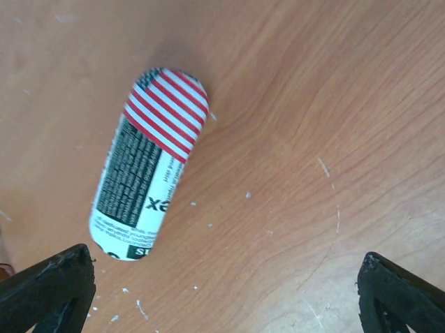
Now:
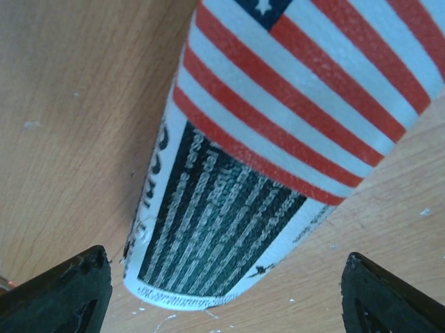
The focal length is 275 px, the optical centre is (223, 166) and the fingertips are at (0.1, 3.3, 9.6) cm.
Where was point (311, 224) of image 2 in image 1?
[169, 168]
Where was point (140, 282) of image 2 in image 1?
[96, 212]
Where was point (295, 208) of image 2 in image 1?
[159, 154]
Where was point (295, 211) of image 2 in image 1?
[159, 156]
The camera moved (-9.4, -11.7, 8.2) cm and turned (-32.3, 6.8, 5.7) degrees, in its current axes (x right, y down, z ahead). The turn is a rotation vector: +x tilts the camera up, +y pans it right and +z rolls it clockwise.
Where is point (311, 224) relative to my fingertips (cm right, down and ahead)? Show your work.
In image 1: (169, 168)
Lens distortion: small
Corrected for the turn = (169, 168) rotated by (32.3, -6.8, -5.7) degrees = (112, 1)
Parallax in y = 1 - 224 = -223 px
Pixels from centre = 1 - 166 = -165 px
Depth = (focal length * move down - pixels from centre * move ahead) / parallax = (275 * (-11.7) - (-165) * 8.2) / (-223) = (-3217.5 - (-1353)) / (-223) = -1864.5 / (-223) = 8.4 cm
Right of the camera = (x - centre x) * depth / focal length = (311 - 223) * 8.4 / 275 = 2.7 cm
Down from the camera = (y - centre y) * depth / focal length = (224 - 166) * 8.4 / 275 = 1.8 cm
From the fingertips = (right, down, depth) - fingertips = (2.7, 1.8, 8.4) - (0.1, 3.3, 9.6) = (2.6, -1.5, -1.2) cm
Would closing now pinch that exact spot? maybe
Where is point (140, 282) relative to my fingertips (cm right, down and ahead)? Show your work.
In image 1: (96, 212)
Lens distortion: small
Corrected for the turn = (96, 212) rotated by (32.3, -6.8, -5.7) degrees = (42, 65)
Parallax in y = 65 - 282 = -217 px
Pixels from centre = 65 - 166 = -101 px
Depth = (focal length * move down - pixels from centre * move ahead) / parallax = (275 * (-11.7) - (-101) * 8.2) / (-217) = (-3217.5 - (-828.2)) / (-217) = -2389.3 / (-217) = 11.0 cm
Right of the camera = (x - centre x) * depth / focal length = (140 - 223) * 11.0 / 275 = -3.3 cm
Down from the camera = (y - centre y) * depth / focal length = (282 - 166) * 11.0 / 275 = 4.6 cm
From the fingertips = (right, down, depth) - fingertips = (-3.3, 4.6, 11.0) - (0.1, 3.3, 9.6) = (-3.4, 1.3, 1.4) cm
Would closing now pinch that exact spot? no
